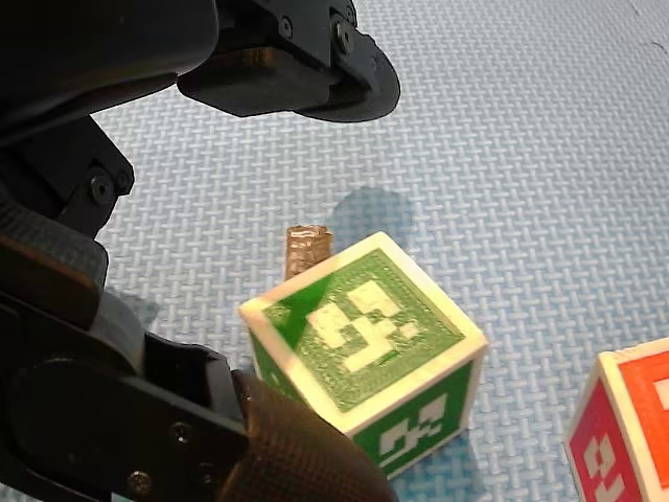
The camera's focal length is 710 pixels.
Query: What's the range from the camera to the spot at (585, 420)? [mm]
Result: 136 millimeters
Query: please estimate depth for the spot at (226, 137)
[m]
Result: 0.242 meters
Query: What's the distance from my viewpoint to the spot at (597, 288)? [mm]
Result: 179 millimeters
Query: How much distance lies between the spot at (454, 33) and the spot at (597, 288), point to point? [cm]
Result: 14.5 centimeters
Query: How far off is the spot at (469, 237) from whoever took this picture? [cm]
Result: 19.7 centimeters
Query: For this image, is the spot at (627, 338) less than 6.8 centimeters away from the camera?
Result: Nope
